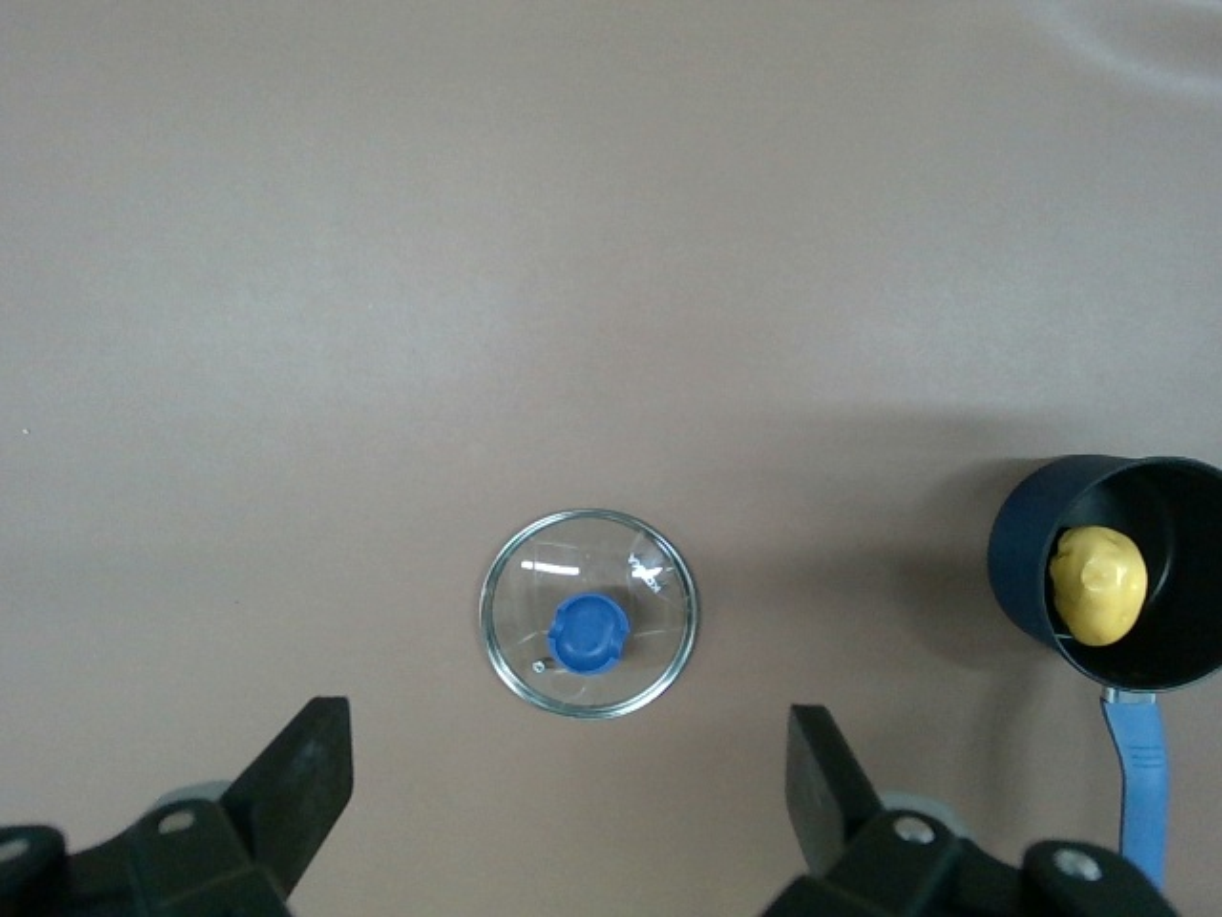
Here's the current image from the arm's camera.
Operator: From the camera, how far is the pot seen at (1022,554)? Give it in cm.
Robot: About 53.9 cm
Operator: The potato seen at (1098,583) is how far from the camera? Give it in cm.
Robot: About 51.3 cm
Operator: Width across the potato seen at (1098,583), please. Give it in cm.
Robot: About 6.4 cm
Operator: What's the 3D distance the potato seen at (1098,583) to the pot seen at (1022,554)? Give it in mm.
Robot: About 50 mm
